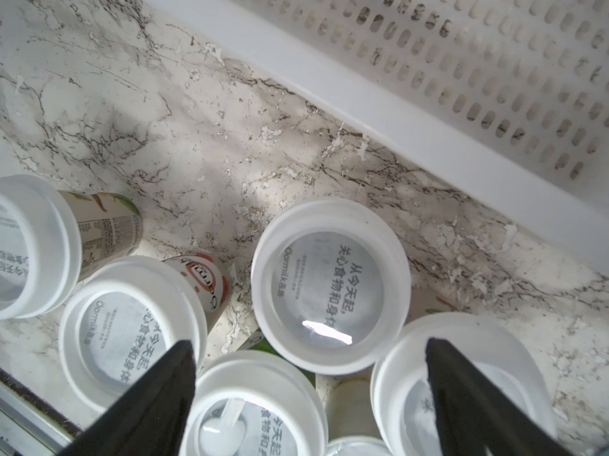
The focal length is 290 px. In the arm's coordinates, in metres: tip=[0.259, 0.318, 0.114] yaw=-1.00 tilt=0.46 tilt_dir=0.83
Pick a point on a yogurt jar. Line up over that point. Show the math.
Yogurt jar: pixel (329, 275)
Spot straight below the gripper: (315, 317)
Error right in the image ~ 0.006 m
Error up in the image ~ 0.019 m
Image right, in the arm's axes = (cos(yaw), sin(yaw)) = (cos(-1.00), sin(-1.00)) = (0.540, -0.841)
Image up, in the arm's axes = (-sin(yaw), cos(yaw)) = (0.841, 0.540)
Move = error right * image right + error up * image up = 0.006 * (0.540, -0.841) + 0.019 * (0.841, 0.540) = (0.019, 0.005) m
Goal = tip + move = (0.259, 0.318) + (0.019, 0.005) = (0.278, 0.323) m
Length of the move = sqrt(0.019**2 + 0.005**2) = 0.01965 m
Already lined up (within 0.02 m)? 0.01965 < 0.02, so yes
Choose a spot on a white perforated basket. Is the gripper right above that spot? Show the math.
White perforated basket: pixel (522, 59)
Spot straight below the gripper: (315, 317)
Error right in the image ~ 0.115 m
Error up in the image ~ 0.124 m
Image right, in the arm's axes = (cos(yaw), sin(yaw)) = (cos(-1.00), sin(-1.00)) = (0.540, -0.841)
Image up, in the arm's axes = (-sin(yaw), cos(yaw)) = (0.841, 0.540)
Move = error right * image right + error up * image up = 0.115 * (0.540, -0.841) + 0.124 * (0.841, 0.540) = (0.166, -0.030) m
Goal = tip + move = (0.259, 0.318) + (0.166, -0.030) = (0.425, 0.288) m
Length of the move = sqrt(0.166**2 + (-0.030)**2) = 0.169 m
Lined up (within 0.02 m)? 0.169 >= 0.02, so no
